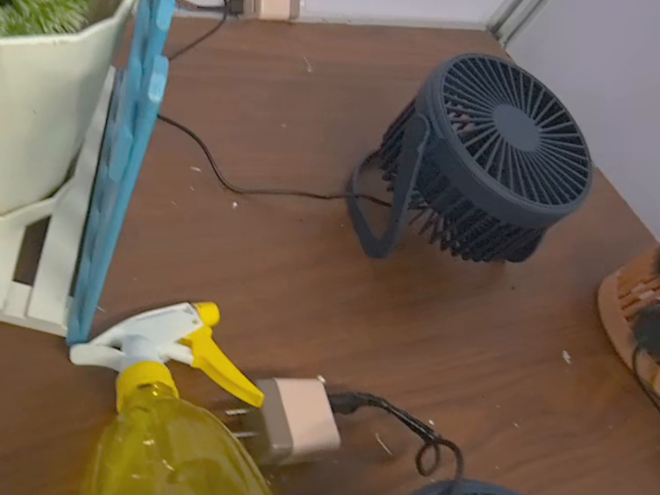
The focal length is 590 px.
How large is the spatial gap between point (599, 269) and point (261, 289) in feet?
1.11

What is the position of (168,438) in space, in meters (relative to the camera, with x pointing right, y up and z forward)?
(-0.066, -0.073, 0.229)

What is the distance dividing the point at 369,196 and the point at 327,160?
4.6cm

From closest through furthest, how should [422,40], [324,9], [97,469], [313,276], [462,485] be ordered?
[97,469] < [462,485] < [313,276] < [324,9] < [422,40]

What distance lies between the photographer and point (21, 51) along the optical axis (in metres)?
0.20

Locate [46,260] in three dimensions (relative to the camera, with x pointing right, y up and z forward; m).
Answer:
(-0.156, -0.006, 0.298)

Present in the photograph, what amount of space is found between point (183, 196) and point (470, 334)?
0.22m

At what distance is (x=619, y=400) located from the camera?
1.666 feet

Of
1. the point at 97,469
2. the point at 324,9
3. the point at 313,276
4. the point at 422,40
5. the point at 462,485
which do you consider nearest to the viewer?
the point at 97,469

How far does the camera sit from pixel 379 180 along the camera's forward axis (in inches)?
20.27

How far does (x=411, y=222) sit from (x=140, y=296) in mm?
241

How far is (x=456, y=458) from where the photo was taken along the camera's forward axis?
1.271 feet

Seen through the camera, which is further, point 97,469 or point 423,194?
point 423,194

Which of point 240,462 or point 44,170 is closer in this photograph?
point 240,462

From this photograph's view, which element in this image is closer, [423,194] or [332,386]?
[332,386]

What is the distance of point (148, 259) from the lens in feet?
1.17

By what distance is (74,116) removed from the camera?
251 mm

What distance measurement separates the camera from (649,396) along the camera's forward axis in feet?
1.73

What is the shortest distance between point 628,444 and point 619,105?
40.8 centimetres

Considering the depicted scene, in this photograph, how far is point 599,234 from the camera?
2.111 feet

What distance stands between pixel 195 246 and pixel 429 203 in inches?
6.66

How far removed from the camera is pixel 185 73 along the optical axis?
48.6cm

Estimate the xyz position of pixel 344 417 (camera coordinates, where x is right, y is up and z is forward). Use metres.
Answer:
(0.005, -0.097, 0.368)
